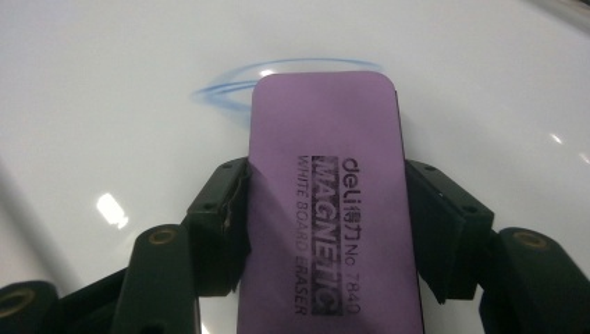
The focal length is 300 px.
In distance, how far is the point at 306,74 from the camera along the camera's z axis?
94 mm

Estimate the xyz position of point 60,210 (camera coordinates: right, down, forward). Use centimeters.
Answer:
(-9.9, 1.9, 12.7)

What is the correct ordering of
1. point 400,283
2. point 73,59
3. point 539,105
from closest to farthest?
1. point 400,283
2. point 539,105
3. point 73,59

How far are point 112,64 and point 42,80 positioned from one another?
0.036m

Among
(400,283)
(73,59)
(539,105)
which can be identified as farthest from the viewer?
(73,59)

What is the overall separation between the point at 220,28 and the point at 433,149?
4.69 inches

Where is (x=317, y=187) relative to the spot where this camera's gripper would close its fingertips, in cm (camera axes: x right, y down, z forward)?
(-0.2, -0.1, -2.9)

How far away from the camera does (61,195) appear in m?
0.130

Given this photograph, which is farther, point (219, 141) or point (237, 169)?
point (219, 141)

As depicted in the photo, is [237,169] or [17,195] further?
[17,195]

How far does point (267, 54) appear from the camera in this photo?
14.7 centimetres

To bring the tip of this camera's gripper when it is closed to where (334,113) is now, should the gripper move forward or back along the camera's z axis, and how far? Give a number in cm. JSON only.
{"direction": "back", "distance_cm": 2.3}

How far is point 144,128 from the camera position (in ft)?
0.453

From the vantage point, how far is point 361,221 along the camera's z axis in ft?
0.262

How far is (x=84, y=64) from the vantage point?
153 millimetres

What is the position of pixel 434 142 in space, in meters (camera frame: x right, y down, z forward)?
(0.059, -0.010, 0.127)

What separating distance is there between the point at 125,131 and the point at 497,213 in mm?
161

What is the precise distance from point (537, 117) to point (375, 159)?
94mm

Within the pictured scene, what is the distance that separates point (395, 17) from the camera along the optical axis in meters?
0.150

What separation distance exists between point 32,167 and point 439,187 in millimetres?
165

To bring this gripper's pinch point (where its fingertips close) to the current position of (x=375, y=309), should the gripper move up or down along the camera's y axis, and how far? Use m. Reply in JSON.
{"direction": "down", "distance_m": 0.028}

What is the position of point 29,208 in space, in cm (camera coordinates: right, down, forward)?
(-11.4, 1.8, 12.9)

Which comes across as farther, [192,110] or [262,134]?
[192,110]

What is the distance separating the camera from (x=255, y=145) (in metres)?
0.089

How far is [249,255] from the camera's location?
80mm

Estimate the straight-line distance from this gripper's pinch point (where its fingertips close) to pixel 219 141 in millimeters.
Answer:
50

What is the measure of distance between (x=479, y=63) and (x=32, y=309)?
172 mm
